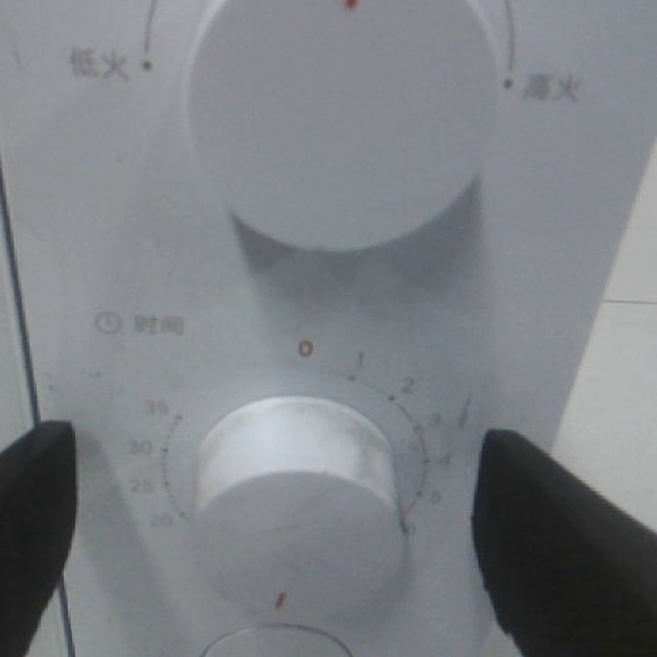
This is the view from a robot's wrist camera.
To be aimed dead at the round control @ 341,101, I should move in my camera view up.
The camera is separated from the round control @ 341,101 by 8 cm.
